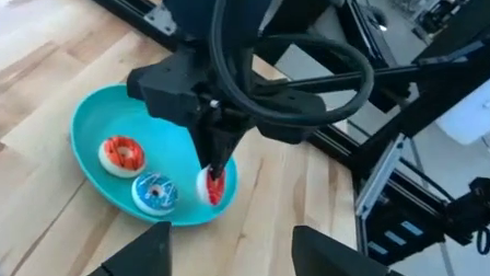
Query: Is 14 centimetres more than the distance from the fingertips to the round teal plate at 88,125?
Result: nope
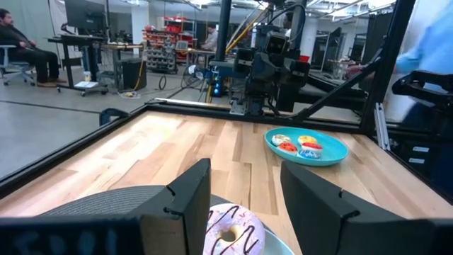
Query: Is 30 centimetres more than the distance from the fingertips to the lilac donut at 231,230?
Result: yep
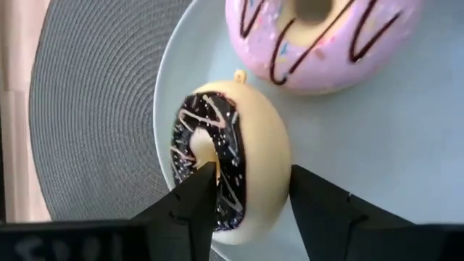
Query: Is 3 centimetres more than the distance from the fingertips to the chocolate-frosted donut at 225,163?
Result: yep
